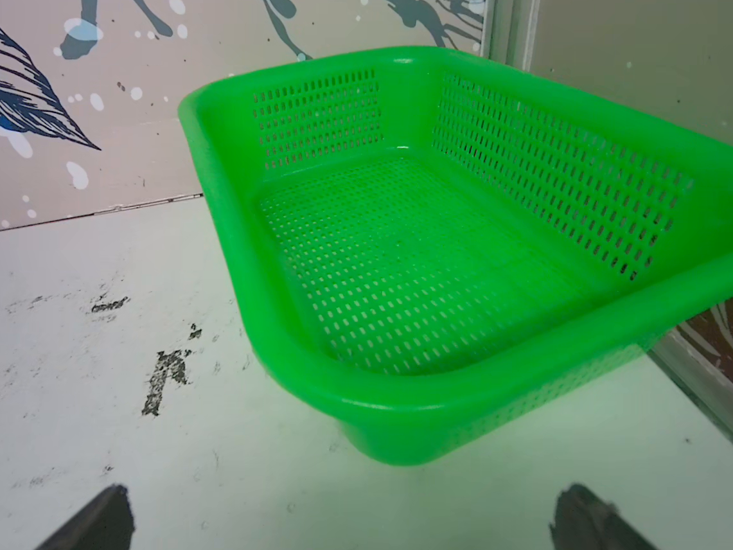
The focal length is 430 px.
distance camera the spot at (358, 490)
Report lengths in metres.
Approximately 0.210 metres
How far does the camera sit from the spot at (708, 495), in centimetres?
Approximately 20.5 centimetres
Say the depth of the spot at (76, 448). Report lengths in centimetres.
Approximately 22.9 centimetres
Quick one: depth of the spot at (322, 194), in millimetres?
Approximately 409 millimetres
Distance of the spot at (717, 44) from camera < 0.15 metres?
No
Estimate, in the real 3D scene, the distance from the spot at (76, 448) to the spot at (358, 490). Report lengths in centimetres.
Approximately 15.4 centimetres
